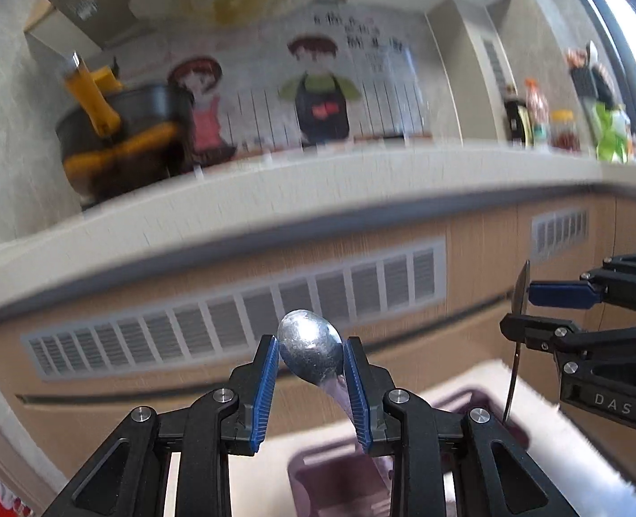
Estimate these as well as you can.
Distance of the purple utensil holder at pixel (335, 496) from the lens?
Approximately 17.9 cm.
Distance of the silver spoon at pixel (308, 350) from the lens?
Approximately 12.5 cm.
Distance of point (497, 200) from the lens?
Approximately 31.2 cm.
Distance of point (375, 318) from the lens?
Approximately 30.2 cm.
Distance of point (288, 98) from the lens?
Approximately 73.7 cm.
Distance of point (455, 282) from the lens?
Approximately 31.9 cm.
